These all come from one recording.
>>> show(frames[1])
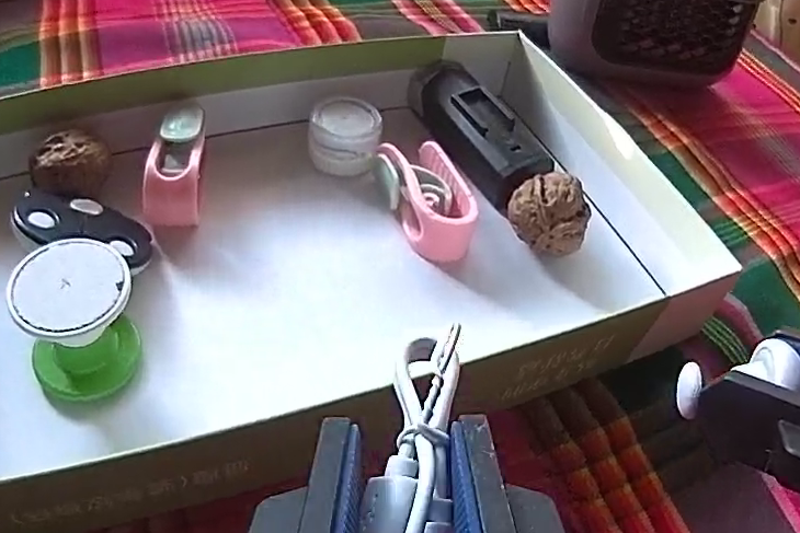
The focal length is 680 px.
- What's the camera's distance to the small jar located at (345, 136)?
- Roughly 23.7 cm
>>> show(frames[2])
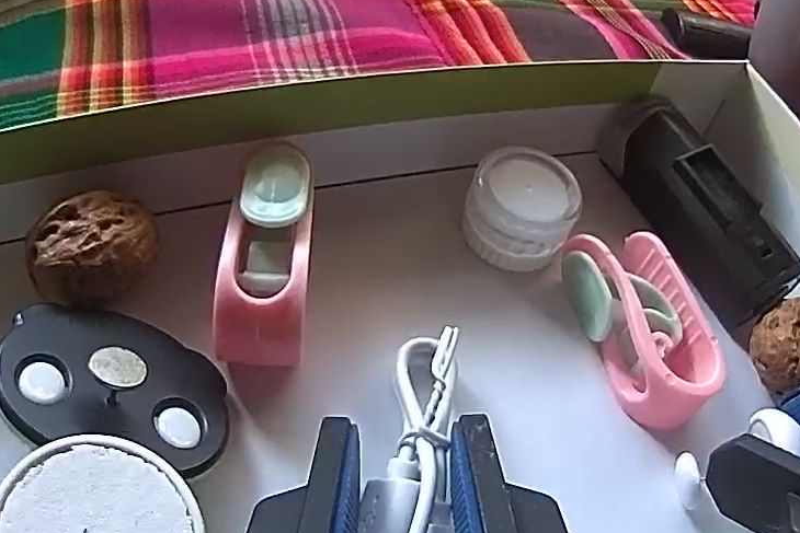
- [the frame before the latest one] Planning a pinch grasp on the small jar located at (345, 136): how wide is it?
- Roughly 2.7 cm
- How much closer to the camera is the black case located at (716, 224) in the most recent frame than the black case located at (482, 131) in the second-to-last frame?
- 8.7 cm
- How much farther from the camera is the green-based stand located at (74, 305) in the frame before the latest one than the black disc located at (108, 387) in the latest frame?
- 4.2 cm
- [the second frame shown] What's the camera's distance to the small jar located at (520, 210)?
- Roughly 15.4 cm
